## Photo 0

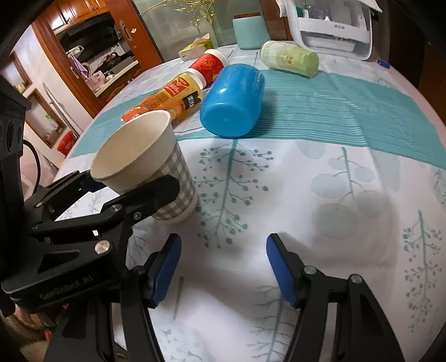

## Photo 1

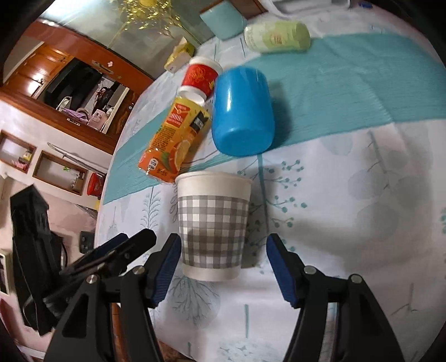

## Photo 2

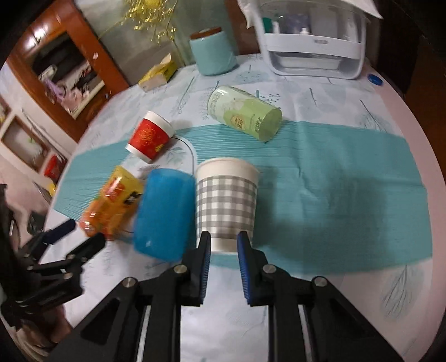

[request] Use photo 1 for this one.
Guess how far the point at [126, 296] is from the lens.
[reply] 5.6 centimeters.
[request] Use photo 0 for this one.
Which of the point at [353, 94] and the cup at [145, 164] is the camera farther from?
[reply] The point at [353, 94].
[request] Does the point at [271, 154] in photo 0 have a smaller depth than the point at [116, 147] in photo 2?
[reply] Yes.
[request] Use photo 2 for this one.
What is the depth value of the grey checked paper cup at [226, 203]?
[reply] 14.7 centimeters.
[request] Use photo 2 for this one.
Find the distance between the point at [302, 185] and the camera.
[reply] 19.9 centimeters.
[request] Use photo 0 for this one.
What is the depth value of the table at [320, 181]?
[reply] 14.1 centimeters.
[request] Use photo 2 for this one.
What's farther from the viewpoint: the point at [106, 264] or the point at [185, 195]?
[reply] The point at [106, 264].
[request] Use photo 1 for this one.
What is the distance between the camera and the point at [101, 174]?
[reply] 137.6 centimeters.
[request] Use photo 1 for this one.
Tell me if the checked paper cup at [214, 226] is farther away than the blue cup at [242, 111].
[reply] No.
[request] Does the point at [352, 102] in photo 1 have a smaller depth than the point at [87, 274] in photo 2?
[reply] Yes.
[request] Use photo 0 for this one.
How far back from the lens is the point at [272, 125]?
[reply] 19.1 centimeters.
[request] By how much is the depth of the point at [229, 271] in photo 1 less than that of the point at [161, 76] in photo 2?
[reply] 29.9 centimeters.
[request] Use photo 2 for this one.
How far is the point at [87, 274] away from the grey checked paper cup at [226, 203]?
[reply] 31.8 centimeters.
